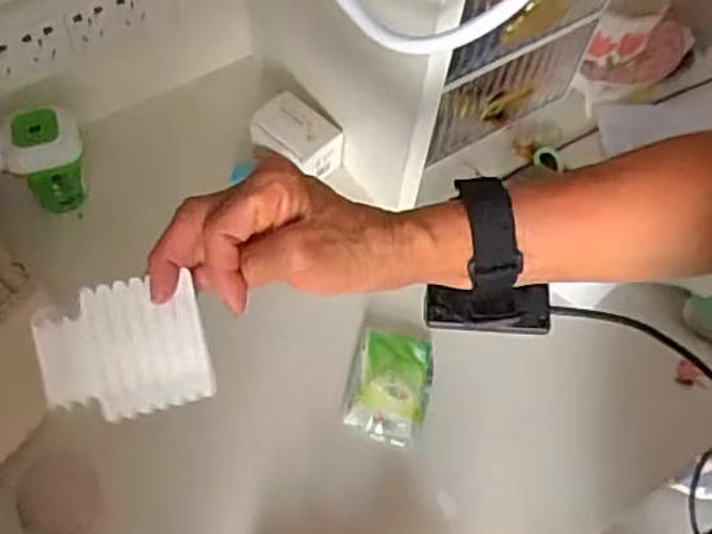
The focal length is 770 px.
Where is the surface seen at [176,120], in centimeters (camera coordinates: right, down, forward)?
(-15.9, -13.0, 66.9)

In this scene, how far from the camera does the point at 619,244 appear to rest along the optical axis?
15.28 inches

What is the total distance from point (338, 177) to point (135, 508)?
31.0 centimetres

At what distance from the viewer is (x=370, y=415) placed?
52.9cm

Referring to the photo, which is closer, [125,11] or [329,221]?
[329,221]

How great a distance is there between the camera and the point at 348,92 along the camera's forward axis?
0.580 meters

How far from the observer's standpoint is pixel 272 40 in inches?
24.73

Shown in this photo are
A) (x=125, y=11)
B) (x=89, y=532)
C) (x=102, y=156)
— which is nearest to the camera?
(x=89, y=532)

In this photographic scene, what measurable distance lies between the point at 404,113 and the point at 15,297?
0.305m

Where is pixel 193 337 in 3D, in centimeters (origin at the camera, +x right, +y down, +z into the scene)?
(-8.4, 3.6, 39.0)

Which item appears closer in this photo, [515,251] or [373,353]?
[515,251]

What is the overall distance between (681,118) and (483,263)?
0.407 metres

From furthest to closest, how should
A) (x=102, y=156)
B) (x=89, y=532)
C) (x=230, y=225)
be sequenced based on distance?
1. (x=102, y=156)
2. (x=89, y=532)
3. (x=230, y=225)

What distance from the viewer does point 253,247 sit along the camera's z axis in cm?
36.9

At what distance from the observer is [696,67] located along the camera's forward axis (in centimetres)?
73.5

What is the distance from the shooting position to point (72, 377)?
366mm

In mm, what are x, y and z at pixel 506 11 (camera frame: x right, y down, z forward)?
(79, -134, 407)

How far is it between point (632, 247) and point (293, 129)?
309mm

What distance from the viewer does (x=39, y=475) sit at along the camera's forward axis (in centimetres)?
52.1

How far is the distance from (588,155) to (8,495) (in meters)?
0.533

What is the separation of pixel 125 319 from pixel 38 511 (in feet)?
0.720

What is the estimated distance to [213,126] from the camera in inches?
26.89

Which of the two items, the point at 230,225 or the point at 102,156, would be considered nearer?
the point at 230,225
